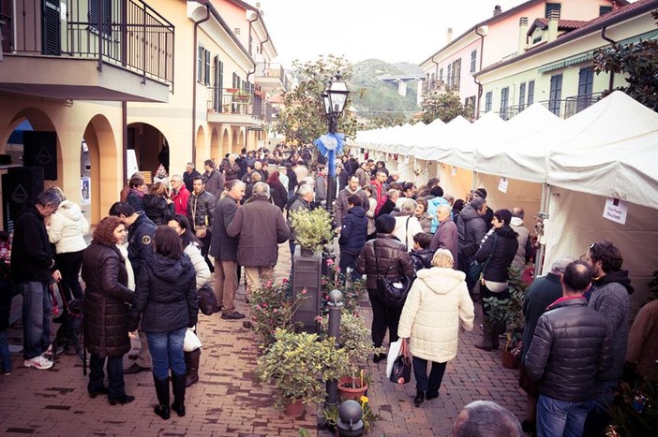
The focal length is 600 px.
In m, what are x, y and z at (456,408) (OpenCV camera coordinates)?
(1.41, 2.10, 6.67)

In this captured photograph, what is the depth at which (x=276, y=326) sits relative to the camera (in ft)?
24.5

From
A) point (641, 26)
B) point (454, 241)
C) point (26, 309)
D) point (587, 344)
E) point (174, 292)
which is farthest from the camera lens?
point (641, 26)

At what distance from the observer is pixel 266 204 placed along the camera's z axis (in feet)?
29.0

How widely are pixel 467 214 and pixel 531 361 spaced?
199 inches

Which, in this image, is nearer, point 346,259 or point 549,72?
point 346,259

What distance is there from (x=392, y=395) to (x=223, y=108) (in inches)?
835

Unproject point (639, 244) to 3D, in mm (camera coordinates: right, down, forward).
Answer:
(3891, 329, 7570)

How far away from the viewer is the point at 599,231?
763 centimetres

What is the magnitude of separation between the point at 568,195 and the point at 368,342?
331 centimetres

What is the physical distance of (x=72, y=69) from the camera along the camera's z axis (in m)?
8.39

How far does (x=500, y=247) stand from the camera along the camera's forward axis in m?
8.35

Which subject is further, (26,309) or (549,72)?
(549,72)

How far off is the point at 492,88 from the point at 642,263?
28.2 metres

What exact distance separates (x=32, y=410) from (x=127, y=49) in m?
10.6

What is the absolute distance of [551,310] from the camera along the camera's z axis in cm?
493

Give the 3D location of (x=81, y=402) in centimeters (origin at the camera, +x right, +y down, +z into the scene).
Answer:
(-260, 193, 633)

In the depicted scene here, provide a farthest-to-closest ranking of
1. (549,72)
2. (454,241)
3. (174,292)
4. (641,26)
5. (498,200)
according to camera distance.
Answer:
(549,72)
(641,26)
(498,200)
(454,241)
(174,292)

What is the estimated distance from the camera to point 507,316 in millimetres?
7852

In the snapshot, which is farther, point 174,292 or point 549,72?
point 549,72

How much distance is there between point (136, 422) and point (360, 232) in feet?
17.6

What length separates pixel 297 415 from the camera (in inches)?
248

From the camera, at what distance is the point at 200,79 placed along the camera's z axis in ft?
73.0
